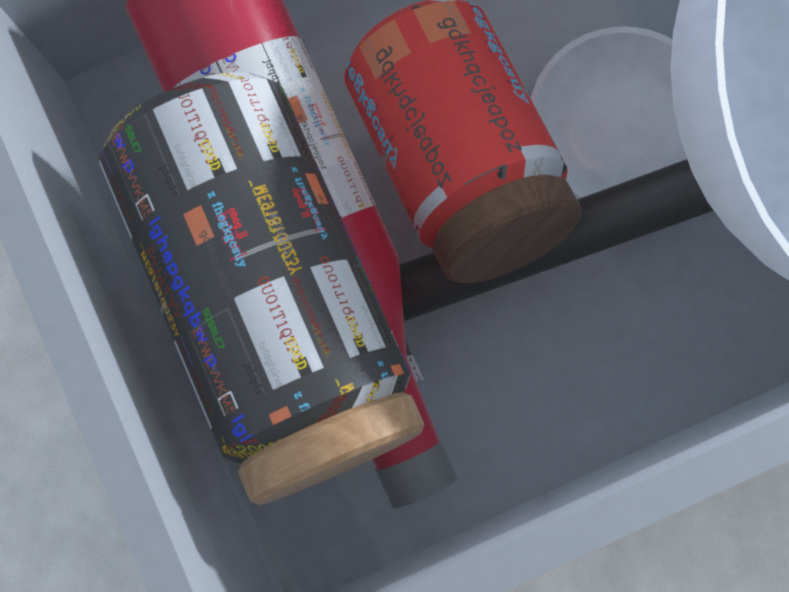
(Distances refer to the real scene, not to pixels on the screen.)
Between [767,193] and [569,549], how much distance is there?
18.3 cm

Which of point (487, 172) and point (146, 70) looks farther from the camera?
point (146, 70)

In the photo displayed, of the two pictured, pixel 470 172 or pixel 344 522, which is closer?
pixel 470 172

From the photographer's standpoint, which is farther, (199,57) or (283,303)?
(199,57)

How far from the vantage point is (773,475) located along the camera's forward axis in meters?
0.638

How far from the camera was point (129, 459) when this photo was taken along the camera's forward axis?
0.425 metres

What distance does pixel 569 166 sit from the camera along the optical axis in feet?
2.129

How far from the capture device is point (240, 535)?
0.573 m

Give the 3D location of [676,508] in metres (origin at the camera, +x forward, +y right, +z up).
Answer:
(0.420, 0.086, -0.065)

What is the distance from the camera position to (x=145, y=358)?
53.0 cm

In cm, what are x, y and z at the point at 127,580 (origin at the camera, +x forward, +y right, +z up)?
(63.7, -12.3, -13.2)

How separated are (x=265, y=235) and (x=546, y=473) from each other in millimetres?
233

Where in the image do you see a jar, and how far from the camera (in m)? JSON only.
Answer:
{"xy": [259, 283], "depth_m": 0.458}

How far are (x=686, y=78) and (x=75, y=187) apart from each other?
0.801ft

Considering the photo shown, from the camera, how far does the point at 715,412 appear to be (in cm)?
64.0

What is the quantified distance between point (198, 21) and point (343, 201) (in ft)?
0.294

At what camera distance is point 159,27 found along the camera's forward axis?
54.2 centimetres

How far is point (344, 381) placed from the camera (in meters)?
0.455
